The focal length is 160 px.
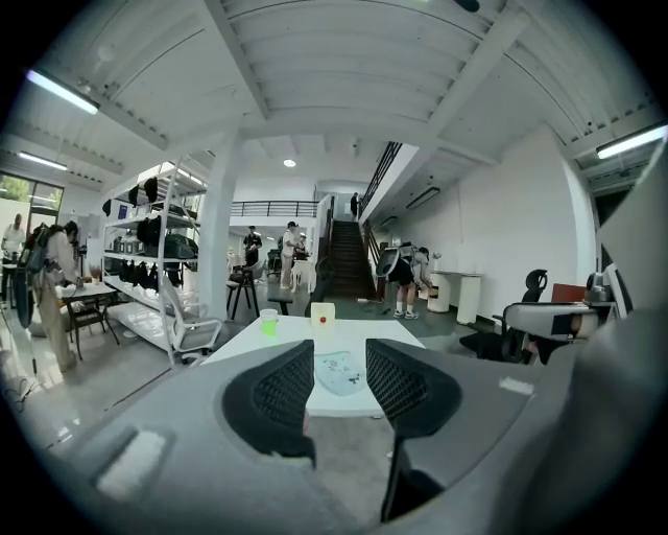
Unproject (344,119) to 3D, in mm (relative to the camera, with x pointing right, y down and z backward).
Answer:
(98, -1579, -1380)

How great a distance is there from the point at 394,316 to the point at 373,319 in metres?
0.358

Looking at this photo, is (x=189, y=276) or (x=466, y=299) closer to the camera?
(x=466, y=299)

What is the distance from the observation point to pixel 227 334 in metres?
1.150

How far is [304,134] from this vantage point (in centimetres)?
154.0

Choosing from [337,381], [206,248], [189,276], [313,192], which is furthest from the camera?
[313,192]

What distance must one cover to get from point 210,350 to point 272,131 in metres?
2.442

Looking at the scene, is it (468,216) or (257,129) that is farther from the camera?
(468,216)

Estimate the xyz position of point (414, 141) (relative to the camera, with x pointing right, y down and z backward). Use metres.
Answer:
(0.956, -1.469, -1.510)

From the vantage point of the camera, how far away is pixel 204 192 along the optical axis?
1.420 meters

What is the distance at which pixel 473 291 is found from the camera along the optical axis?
1789 millimetres

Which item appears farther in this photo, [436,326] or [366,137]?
[436,326]

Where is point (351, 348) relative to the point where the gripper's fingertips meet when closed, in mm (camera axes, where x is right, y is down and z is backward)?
(53, 291, -470)

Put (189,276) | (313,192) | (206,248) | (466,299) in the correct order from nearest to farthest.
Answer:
(206,248) < (466,299) < (189,276) < (313,192)

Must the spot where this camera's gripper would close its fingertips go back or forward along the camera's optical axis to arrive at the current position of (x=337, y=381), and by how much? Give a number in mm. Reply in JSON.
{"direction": "forward", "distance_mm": 231}

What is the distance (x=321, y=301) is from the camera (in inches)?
44.79

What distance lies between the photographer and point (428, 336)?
156.7 centimetres

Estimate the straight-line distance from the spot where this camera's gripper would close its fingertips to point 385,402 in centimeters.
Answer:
5.2

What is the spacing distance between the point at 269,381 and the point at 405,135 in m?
2.228

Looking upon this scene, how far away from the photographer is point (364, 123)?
137.5 cm

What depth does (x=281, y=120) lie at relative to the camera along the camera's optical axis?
1.399 meters

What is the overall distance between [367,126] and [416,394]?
2074mm

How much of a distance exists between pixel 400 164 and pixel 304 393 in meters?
3.043

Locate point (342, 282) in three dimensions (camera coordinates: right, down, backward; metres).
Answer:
(0.171, 0.505, -3.899)

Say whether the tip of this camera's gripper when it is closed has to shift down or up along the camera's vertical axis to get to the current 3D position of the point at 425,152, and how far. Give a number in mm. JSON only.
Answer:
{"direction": "up", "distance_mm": 1519}

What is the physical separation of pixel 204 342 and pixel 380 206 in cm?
431.0

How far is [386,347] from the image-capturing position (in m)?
0.081
